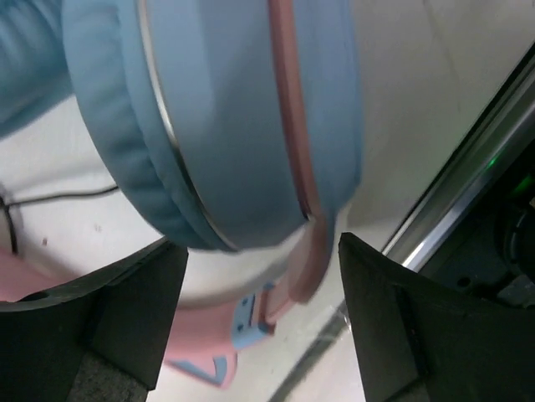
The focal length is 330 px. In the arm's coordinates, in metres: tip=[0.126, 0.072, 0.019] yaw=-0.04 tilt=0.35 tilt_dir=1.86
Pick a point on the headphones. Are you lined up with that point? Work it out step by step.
Headphones: at (221, 109)
Spot straight below the gripper: (265, 225)
Gap right in the image ≈ 0.004 m
Gap up in the image ≈ 0.078 m
Image right, in the arm's axes = (cos(yaw), sin(yaw)) = (cos(-0.04), sin(-0.04)) = (0.999, -0.040)
Image up, in the arm's axes = (-sin(yaw), cos(yaw)) = (0.040, 0.999)
Move = gap right × image right + gap up × image up = 0.004 × (0.999, -0.040) + 0.078 × (0.040, 0.999) = (0.007, 0.078) m
Target = tip + move = (0.126, 0.072) + (0.007, 0.078) = (0.133, 0.150) m
Length of the move = √(0.007² + 0.078²) = 0.078 m
Lined up (within 0.02 m)? 0.078 ≥ 0.02, so no
